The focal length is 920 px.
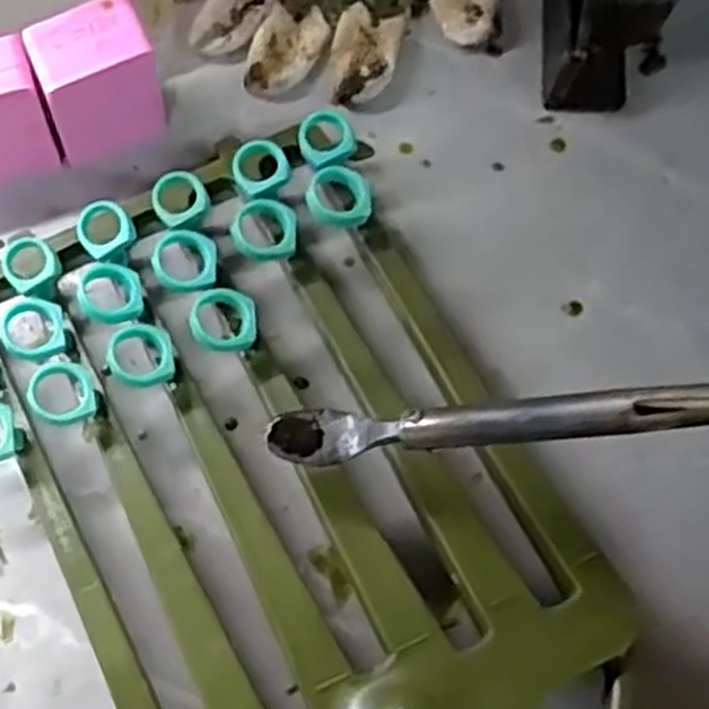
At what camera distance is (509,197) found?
48.8cm

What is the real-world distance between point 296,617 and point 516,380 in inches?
6.22

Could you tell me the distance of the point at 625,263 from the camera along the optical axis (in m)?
0.477

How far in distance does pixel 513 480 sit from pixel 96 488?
0.182 metres

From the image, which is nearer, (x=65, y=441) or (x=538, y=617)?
(x=538, y=617)

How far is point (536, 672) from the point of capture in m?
0.360

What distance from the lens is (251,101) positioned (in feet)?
1.615

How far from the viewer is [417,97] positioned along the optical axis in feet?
1.651

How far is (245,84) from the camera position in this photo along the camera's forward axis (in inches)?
19.39

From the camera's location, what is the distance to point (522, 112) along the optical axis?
1.669 ft

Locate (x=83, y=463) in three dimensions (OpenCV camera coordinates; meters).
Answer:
(-0.128, 0.052, 0.414)

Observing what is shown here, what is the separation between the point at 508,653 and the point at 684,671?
9.8cm

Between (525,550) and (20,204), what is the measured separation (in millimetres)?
296

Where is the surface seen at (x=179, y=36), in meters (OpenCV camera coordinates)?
(-0.097, -0.172, 0.501)

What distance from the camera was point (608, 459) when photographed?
0.435 metres

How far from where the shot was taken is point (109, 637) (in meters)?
0.357

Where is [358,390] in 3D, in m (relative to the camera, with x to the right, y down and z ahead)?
(-0.001, 0.017, 0.417)

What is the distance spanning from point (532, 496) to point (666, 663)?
0.313 feet

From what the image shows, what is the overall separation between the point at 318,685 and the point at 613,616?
11.5cm
